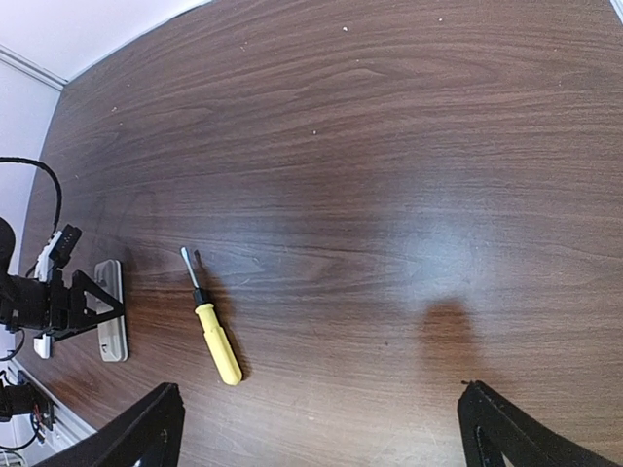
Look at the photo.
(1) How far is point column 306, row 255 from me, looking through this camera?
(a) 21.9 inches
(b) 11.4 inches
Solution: b
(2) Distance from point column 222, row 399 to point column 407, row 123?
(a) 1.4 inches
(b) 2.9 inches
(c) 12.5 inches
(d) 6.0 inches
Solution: c
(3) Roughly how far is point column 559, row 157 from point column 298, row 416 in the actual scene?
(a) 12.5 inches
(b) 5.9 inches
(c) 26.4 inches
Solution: a
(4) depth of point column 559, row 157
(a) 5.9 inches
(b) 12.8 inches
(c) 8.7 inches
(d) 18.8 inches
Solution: c
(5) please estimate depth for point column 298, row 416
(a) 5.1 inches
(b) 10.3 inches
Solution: b
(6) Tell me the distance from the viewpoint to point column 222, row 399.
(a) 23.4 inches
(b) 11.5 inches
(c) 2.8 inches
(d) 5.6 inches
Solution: b
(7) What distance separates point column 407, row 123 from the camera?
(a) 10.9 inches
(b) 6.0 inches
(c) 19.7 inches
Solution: a
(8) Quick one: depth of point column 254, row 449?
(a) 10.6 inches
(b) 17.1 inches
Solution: a
